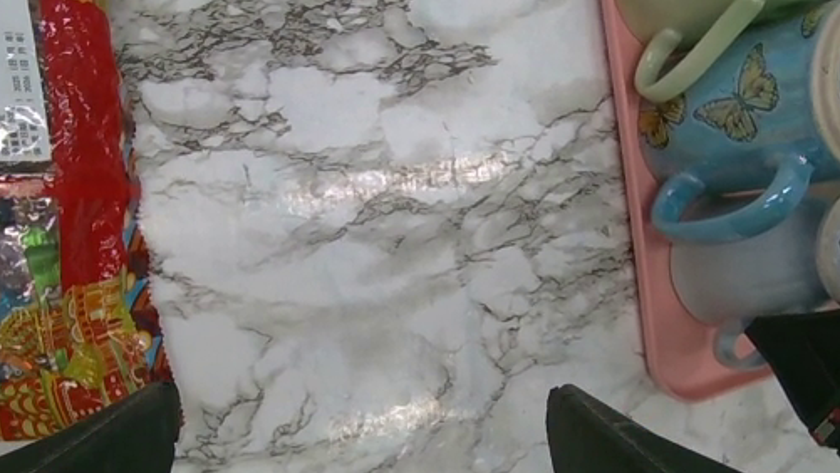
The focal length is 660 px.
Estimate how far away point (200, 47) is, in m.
0.305
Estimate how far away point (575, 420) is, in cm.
12.8
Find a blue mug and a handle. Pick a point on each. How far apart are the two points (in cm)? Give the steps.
Blue mug: at (810, 99), depth ≈ 29.2 cm
Handle: at (658, 89), depth ≈ 35.6 cm
Difference in the image plane ≈ 5.0 cm
Depth difference = 35.6 − 29.2 = 6.4 cm
Total distance = √(difference in the image plane² + depth difference²) = √(5.0² + 6.4²) = 8.1 cm
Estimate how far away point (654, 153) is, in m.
0.383
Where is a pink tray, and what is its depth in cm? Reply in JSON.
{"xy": [679, 359], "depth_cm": 41.5}
